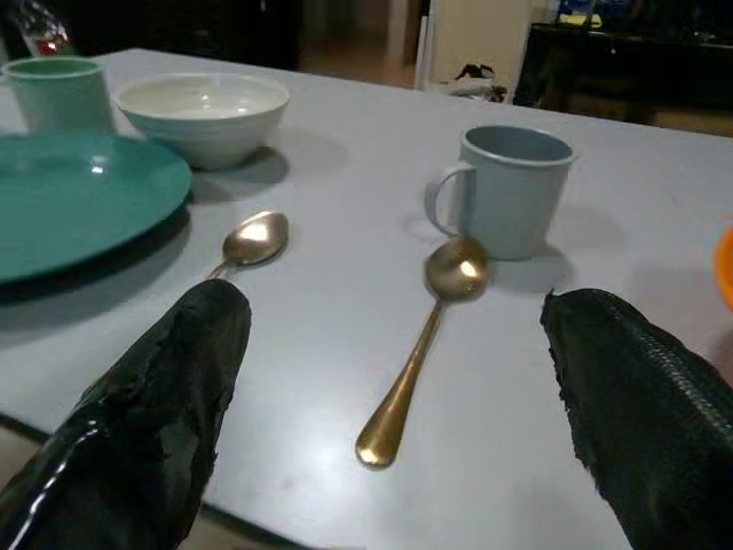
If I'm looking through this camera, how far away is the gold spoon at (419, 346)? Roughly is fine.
Around 11 in.
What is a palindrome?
A palindrome is a word or phrase that reads the same forwards and backwards.
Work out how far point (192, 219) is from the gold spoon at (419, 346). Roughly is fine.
Around 8 in.
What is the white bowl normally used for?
Holding food such as soup or cereal.
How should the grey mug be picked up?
By its handle, keeping it upright.
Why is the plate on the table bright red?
The plate isn't red; it is teal green.
